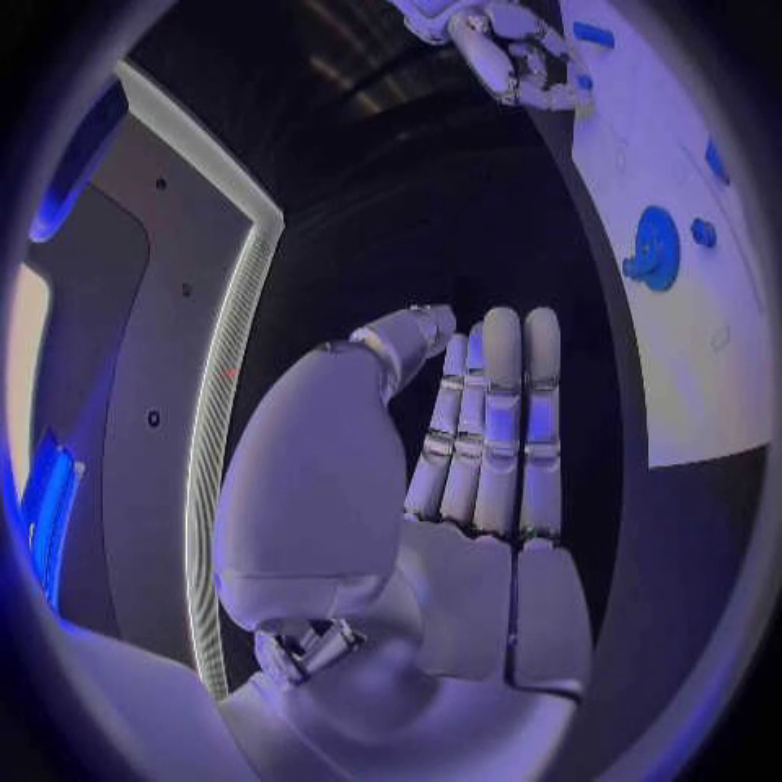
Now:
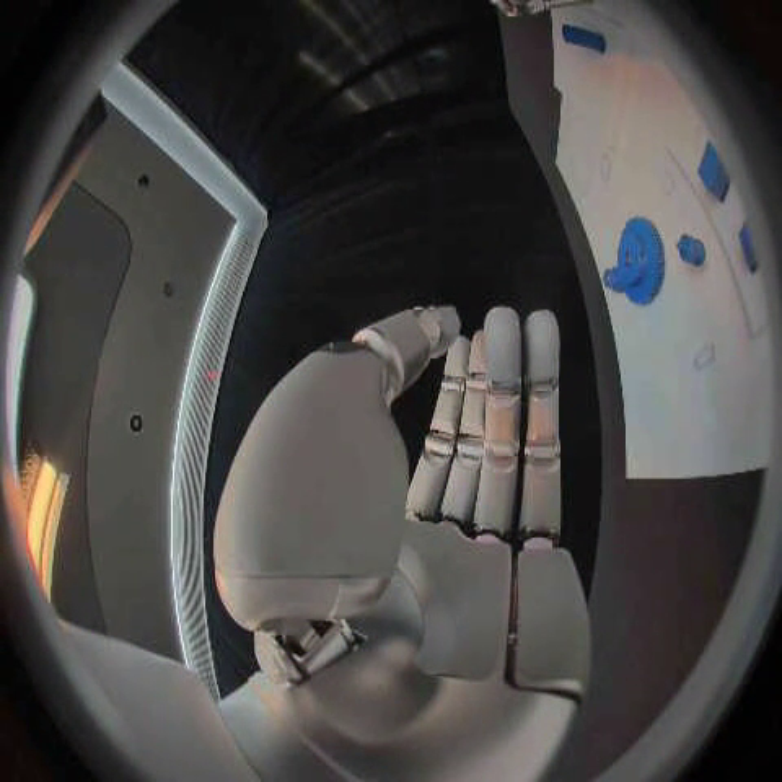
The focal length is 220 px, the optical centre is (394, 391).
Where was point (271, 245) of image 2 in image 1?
[288, 246]
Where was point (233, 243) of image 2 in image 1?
[250, 245]
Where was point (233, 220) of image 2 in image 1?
[250, 222]
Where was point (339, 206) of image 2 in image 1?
[355, 207]
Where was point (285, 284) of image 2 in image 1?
[303, 284]
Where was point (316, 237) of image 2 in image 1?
[333, 237]
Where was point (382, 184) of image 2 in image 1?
[397, 185]
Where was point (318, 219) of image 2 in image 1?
[334, 220]
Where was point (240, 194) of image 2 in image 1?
[256, 197]
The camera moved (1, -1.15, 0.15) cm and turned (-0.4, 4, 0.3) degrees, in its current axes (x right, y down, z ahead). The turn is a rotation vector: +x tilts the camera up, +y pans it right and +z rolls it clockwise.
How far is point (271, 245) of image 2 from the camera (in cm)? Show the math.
In image 1: (288, 246)
Lens distortion: too large to triangulate
Estimated depth ≈ 134.1 cm
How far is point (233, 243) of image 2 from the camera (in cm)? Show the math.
In image 1: (250, 245)
Lens distortion: too large to triangulate
Estimated depth ≈ 130.0 cm
